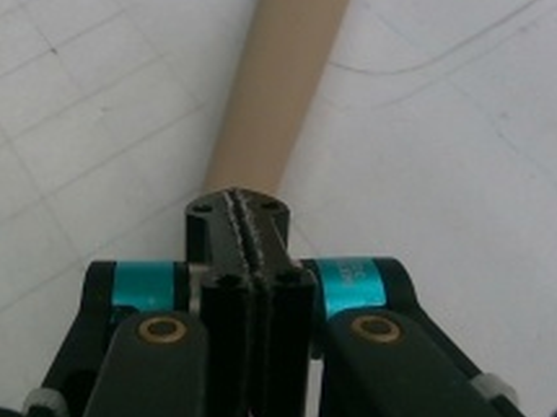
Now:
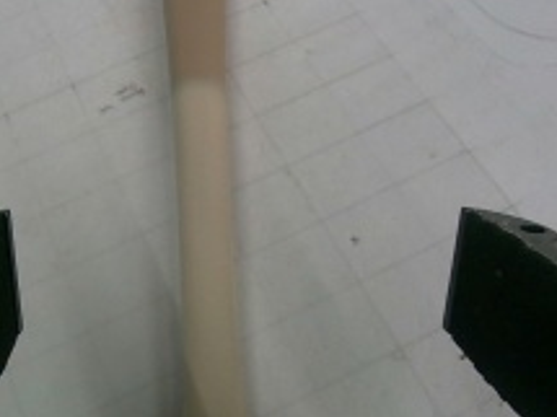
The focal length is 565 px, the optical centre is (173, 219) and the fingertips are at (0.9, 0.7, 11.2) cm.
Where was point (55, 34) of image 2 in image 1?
out of view
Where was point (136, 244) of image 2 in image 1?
out of view
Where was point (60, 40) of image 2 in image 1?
out of view
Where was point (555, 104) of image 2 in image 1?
[385, 153]
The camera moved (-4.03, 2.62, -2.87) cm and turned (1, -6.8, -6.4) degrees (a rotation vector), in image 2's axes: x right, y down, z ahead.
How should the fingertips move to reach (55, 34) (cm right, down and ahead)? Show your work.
In image 1: out of view, so can't triangulate
Depth by eye: about 19.4 cm
Right of the camera = (x - centre x) * depth / focal length = (55 - 173) * 19.4 / 565 = -4.1 cm
Down from the camera = (y - centre y) * depth / focal length = (34 - 219) * 19.4 / 565 = -6.4 cm
From the fingertips = (right, down, depth) - fingertips = (-4.1, -6.4, 19.4) - (0.9, 0.7, 11.2) = (-5.0, -7.1, 8.2) cm
Between the fingers? no
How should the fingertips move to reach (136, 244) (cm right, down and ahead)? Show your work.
In image 1: out of view, so can't triangulate
Depth by eye: about 16.0 cm
Right of the camera = (x - centre x) * depth / focal length = (136 - 173) * 16.0 / 565 = -1.0 cm
Down from the camera = (y - centre y) * depth / focal length = (244 - 219) * 16.0 / 565 = 0.7 cm
From the fingertips = (right, down, depth) - fingertips = (-1.0, 0.7, 16.0) - (0.9, 0.7, 11.2) = (-1.9, 0.0, 4.8) cm
Between the fingers? no
